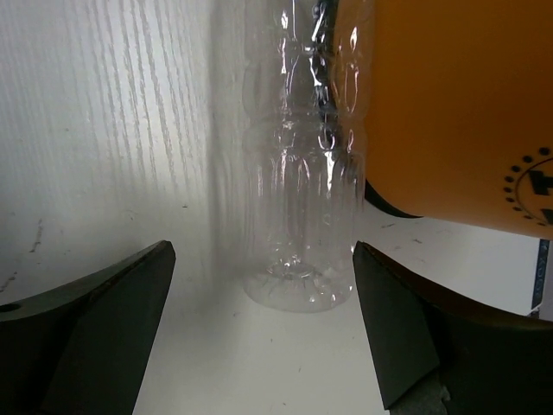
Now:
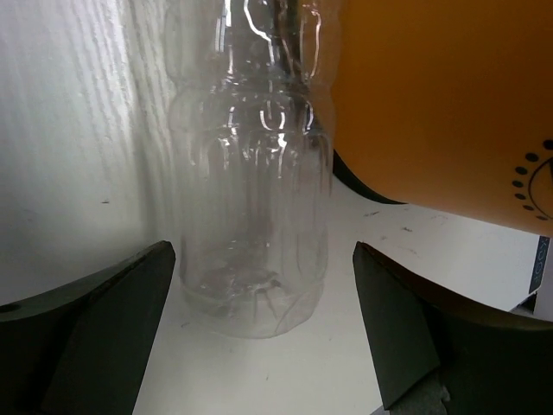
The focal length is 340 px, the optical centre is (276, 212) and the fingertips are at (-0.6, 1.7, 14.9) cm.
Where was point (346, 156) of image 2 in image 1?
[373, 181]
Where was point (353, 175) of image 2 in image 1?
[378, 195]
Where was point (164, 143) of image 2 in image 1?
[231, 161]
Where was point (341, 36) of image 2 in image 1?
[371, 84]
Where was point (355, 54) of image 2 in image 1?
[383, 97]
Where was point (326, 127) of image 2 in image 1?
[359, 149]
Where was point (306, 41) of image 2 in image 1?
[348, 86]
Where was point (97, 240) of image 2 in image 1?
[177, 235]
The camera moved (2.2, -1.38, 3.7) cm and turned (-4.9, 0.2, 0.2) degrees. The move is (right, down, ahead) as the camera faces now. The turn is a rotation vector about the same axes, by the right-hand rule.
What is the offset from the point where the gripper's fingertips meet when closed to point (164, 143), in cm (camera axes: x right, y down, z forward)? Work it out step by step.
In image 1: (231, 161)
Lens distortion: small
With the camera's turn undone = (231, 161) rotated by (4.9, -0.2, -0.2) degrees = (229, 131)
Disparity in x = 229 - 164 = 65 px
Pixels from centre = 229 - 276 = -47 px
Depth = (focal length * move right - pixels from centre * move ahead) / disparity = (340 * 2.2 - (-47) * 3.7) / 65 = (748 - (-173.9)) / 65 = 921.9 / 65 = 14.2 cm
Right of the camera = (x - centre x) * depth / focal length = (164 - 276) * 14.2 / 340 = -4.7 cm
Down from the camera = (y - centre y) * depth / focal length = (143 - 212) * 14.2 / 340 = -2.9 cm
Offset = (right, down, depth) - fingertips = (-4.7, -2.9, 14.2) - (-0.6, 1.7, 14.9) = (-4.1, -4.6, -0.7) cm
Between the fingers? no
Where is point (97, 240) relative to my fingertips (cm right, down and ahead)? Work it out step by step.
In image 1: (177, 235)
Lens distortion: small
With the camera's turn undone = (177, 235) rotated by (4.9, -0.2, -0.2) degrees = (176, 206)
Disparity in x = 176 - 97 = 79 px
Pixels from centre = 176 - 276 = -100 px
Depth = (focal length * move right - pixels from centre * move ahead) / disparity = (340 * 2.2 - (-100) * 3.7) / 79 = (748 - (-370)) / 79 = 1118 / 79 = 14.2 cm
Right of the camera = (x - centre x) * depth / focal length = (97 - 276) * 14.2 / 340 = -7.5 cm
Down from the camera = (y - centre y) * depth / focal length = (240 - 212) * 14.2 / 340 = 1.2 cm
Offset = (right, down, depth) - fingertips = (-7.5, 1.2, 14.2) - (-0.6, 1.7, 14.9) = (-6.9, -0.5, -0.7) cm
Between the fingers? no
